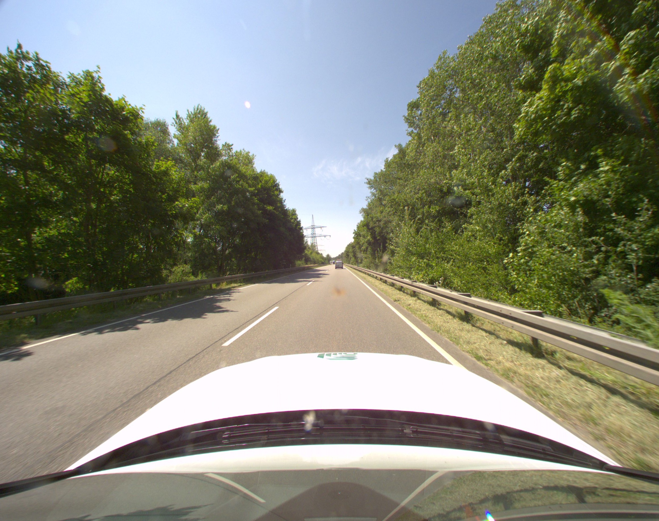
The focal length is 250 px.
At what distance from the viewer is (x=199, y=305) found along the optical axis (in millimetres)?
9129

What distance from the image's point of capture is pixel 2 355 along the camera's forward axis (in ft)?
14.1

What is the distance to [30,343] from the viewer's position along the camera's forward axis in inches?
194

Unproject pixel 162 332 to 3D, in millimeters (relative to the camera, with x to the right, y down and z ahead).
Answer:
(-3885, 1634, 5569)

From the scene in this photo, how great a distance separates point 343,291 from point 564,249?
841cm

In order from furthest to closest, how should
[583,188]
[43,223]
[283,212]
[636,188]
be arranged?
[283,212]
[43,223]
[636,188]
[583,188]

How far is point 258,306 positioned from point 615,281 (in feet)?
33.1

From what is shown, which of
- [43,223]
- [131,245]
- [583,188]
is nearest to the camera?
[583,188]

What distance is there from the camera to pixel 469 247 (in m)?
10.3

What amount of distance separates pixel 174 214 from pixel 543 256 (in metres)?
16.4

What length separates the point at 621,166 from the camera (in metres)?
5.85

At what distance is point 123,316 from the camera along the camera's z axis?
291 inches

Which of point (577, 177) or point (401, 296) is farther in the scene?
point (401, 296)

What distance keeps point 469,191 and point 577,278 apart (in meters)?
5.63

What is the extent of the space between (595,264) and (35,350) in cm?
1208

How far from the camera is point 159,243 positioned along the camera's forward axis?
523 inches

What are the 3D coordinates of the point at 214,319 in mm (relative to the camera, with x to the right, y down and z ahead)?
(-3280, 1644, 6746)

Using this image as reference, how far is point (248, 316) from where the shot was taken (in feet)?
23.1

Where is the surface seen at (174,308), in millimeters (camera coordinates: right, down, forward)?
(-5609, 1718, 8681)

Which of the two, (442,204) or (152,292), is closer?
(152,292)

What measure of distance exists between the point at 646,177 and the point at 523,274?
330 cm

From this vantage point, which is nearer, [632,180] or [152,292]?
[632,180]

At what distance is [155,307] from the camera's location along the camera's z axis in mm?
8706
